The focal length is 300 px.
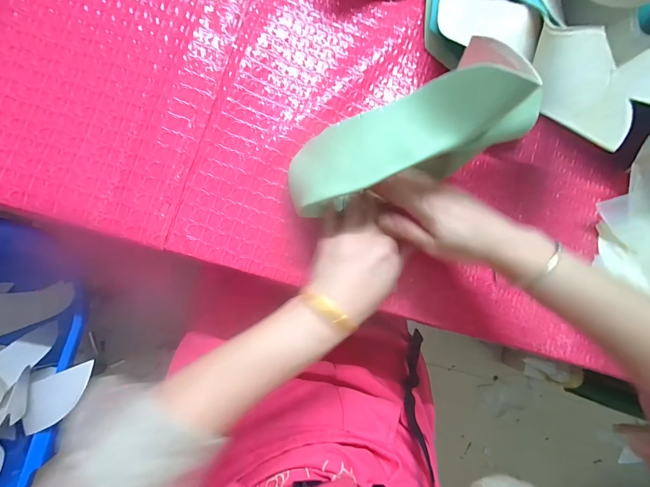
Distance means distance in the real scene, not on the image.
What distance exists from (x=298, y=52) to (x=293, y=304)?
27.2cm

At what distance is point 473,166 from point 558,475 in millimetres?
1411

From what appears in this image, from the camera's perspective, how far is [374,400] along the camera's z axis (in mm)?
385

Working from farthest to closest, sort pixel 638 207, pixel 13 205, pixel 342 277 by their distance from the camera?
pixel 638 207
pixel 13 205
pixel 342 277

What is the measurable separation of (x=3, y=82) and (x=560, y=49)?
0.512m

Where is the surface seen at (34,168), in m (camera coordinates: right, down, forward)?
(-0.273, -0.070, 0.283)

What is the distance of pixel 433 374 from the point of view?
3.915 ft

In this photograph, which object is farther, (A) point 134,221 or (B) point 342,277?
(A) point 134,221

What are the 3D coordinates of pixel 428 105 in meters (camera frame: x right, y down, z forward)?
(0.074, -0.099, 0.216)

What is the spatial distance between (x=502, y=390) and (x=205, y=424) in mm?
1308

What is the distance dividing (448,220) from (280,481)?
29.1 cm

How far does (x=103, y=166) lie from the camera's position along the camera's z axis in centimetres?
29.1

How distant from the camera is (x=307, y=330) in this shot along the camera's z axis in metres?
0.237

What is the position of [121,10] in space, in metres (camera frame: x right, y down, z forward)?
(-0.207, -0.237, 0.305)

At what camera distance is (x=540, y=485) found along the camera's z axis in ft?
3.837

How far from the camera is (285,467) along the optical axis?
301 millimetres

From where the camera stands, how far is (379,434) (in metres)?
0.349

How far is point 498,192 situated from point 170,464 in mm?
390

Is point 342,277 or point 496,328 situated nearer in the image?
point 342,277

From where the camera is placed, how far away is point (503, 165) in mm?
351

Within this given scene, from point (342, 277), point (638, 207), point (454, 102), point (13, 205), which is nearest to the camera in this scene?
point (454, 102)

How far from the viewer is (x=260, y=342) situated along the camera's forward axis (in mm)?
227

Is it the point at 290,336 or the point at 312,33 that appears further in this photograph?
the point at 312,33
